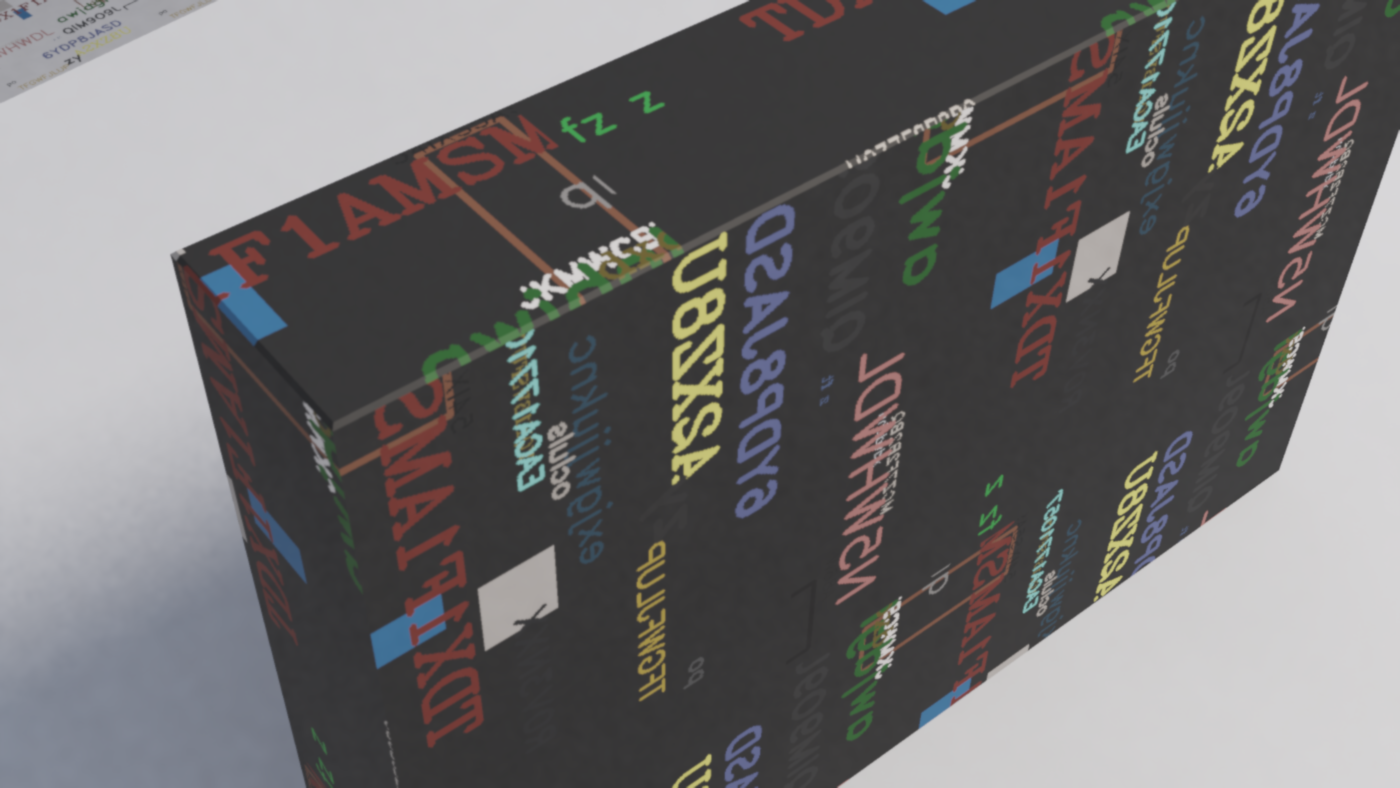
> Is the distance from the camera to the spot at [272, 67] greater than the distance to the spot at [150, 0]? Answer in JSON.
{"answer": false}
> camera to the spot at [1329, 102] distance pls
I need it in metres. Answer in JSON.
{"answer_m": 0.397}
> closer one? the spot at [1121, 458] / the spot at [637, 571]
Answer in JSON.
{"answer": "spot at [637, 571]"}
